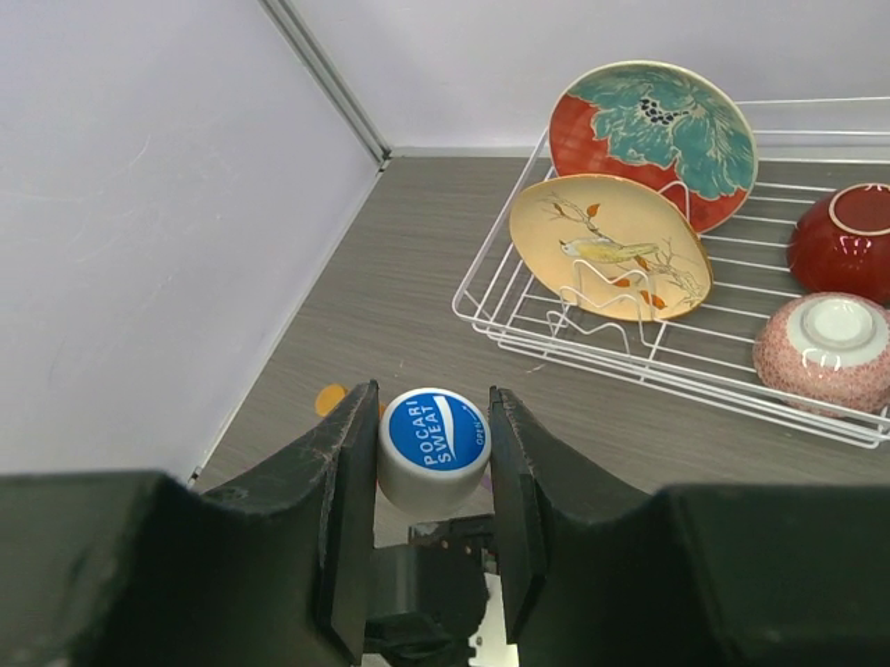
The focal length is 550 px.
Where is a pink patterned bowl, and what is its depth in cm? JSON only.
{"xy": [823, 346], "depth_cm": 43.3}
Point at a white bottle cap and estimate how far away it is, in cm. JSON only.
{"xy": [434, 455], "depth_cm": 12.6}
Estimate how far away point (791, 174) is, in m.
0.60
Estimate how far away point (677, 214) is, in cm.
43.9
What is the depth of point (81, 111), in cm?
64.1
